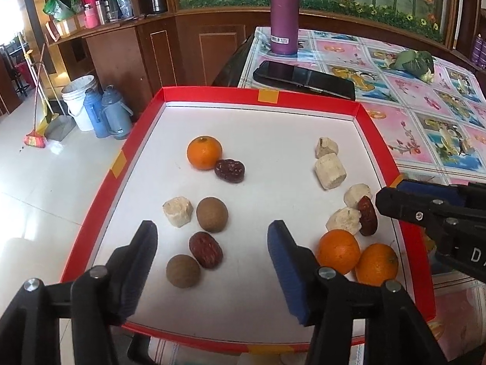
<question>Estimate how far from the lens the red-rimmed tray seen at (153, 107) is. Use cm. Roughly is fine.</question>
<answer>27 cm.</answer>
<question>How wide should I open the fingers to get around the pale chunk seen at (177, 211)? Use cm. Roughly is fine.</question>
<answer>I'd estimate 2 cm.</answer>
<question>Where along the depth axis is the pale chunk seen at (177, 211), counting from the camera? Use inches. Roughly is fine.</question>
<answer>It's about 7 in away.</answer>
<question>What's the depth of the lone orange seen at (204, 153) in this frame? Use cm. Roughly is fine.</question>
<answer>It's 20 cm away.</answer>
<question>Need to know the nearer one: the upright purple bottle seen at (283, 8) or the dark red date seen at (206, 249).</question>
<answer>Closer: the dark red date</answer>
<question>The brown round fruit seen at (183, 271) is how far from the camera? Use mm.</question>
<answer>It's 138 mm away.</answer>
